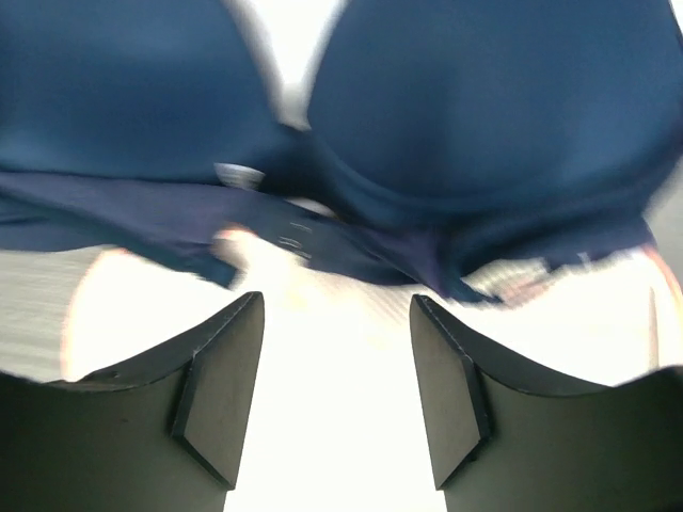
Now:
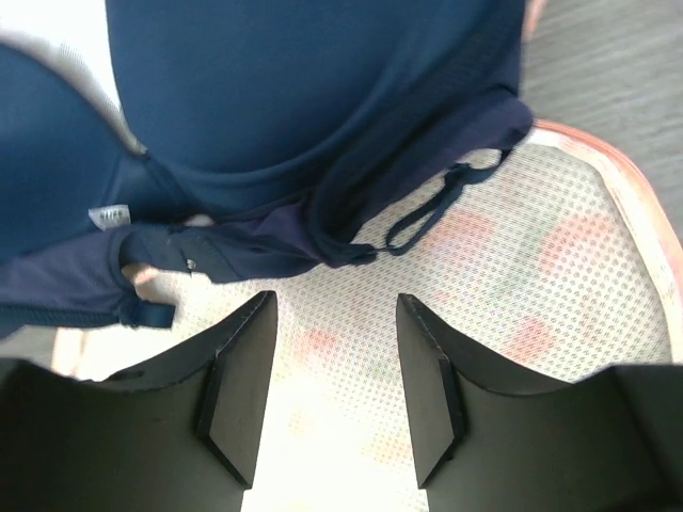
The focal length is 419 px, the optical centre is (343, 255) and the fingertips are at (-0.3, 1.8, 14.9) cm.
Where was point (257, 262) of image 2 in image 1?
[360, 265]
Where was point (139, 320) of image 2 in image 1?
[207, 273]
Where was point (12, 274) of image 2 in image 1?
[129, 198]
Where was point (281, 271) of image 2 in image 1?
[374, 278]
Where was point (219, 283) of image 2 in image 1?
[308, 267]
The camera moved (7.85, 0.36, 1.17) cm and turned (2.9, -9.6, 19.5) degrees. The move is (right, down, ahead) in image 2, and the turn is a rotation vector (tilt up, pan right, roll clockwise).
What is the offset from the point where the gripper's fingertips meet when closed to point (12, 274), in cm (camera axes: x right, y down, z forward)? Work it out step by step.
Match in image 1: (129, 198)
Lens distortion: small
Without the rotation = (129, 198) rotated by (-2.9, 9.6, -19.5) degrees = (208, 280)
Disparity in x = 208 - 12 = 196 px
Pixels from centre = 208 - 343 = -135 px
Depth = (focal length * move right - pixels from centre * move ahead) / disparity = (419 * 7.85 - (-135) * 1.17) / 196 = (3289.15 - (-157.95)) / 196 = 3447.1 / 196 = 17.6 cm
Right of the camera ≈ -14.1 cm
Down from the camera ≈ 0.8 cm
From the fingertips = (right, down, depth) - fingertips = (-14.1, 0.8, 17.6) - (-0.3, 1.8, 14.9) = (-13.8, -1.0, 2.7) cm
If I closed now, would that point be between the fingertips? no
